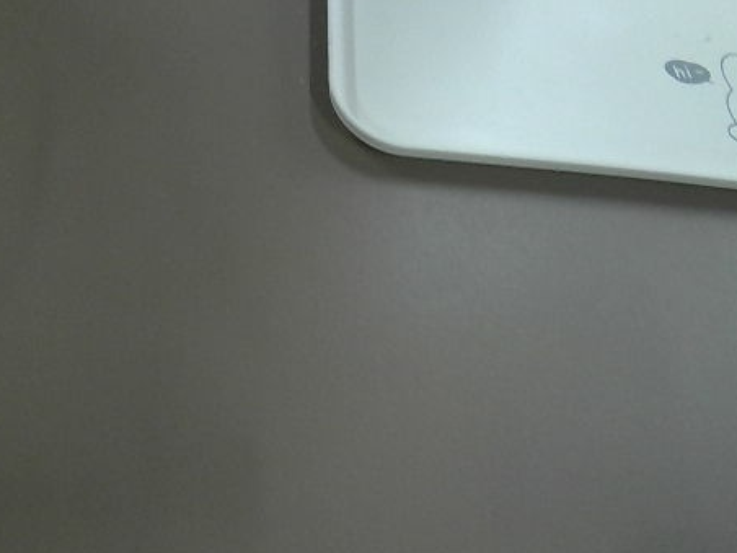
In camera coordinates, the spot at pixel 343,279 has a depth of 314 millimetres.
The spot at pixel 582,110 lies at roughly 383 millimetres from the camera.
Ranking the spot at pixel 452,116 and the spot at pixel 85,276 by depth, the farther comes out as the spot at pixel 452,116.
Of the spot at pixel 576,495 and the spot at pixel 724,310, the one with the larger depth is the spot at pixel 724,310.
The spot at pixel 369,260 sits 320 millimetres from the camera.
The 3D distance between the spot at pixel 343,279 and the spot at pixel 369,260 comes to 15 millimetres.
The spot at pixel 724,310 lies at a distance from the spot at pixel 85,276 of about 280 millimetres.
